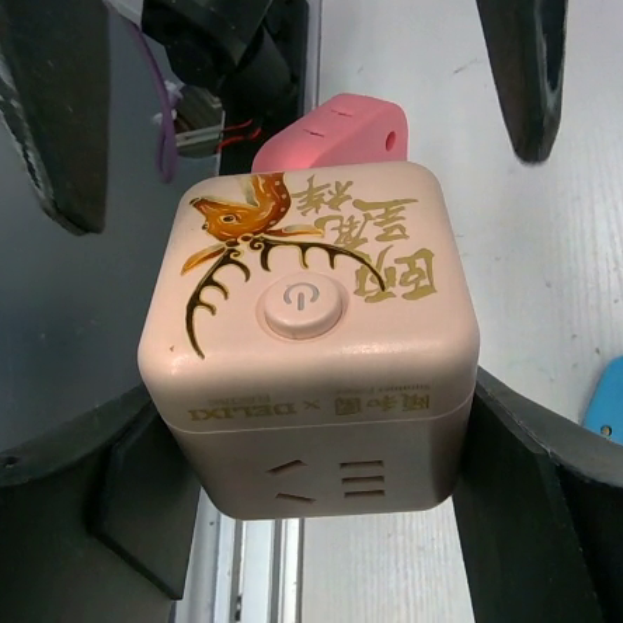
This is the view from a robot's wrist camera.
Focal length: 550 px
Operator: Suppose the white adapter and the pink socket block at (350, 131) traded spots. Would the white adapter then be farther from the camera than the pink socket block at (350, 131)?
Robot: Yes.
Operator: In top-left-origin pixel coordinates, is the y of the pink socket block at (350, 131) minus the y of the white adapter negative or positive?
Robot: Negative.
